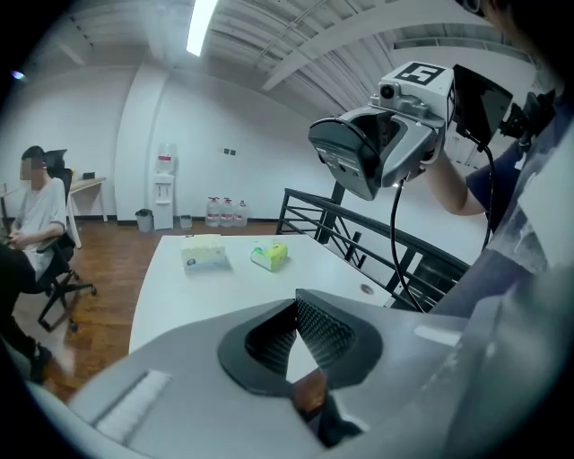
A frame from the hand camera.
- What's the z-distance of the point at (x=227, y=197) from the camera? Report lengths in cm. Digits only.
= 246.0
- How do the point at (x=272, y=287) and the point at (x=396, y=274) compare, which is closer to the camera?
= point at (x=272, y=287)
- Compute the depth of the point at (x=329, y=122) in camera coordinates. Report lengths in cm. Digits only.
= 9.0
- Work out how far the point at (x=177, y=147) is from the camera's viewpoint. Report lengths in cm. Digits only.
= 164.9
- Which object has the greater depth, the point at (x=295, y=125) or the point at (x=358, y=219)?
= point at (x=295, y=125)
- The point at (x=227, y=197) is how far from the point at (x=396, y=274)? Report lengths in cm. Digits only.
= 273.2
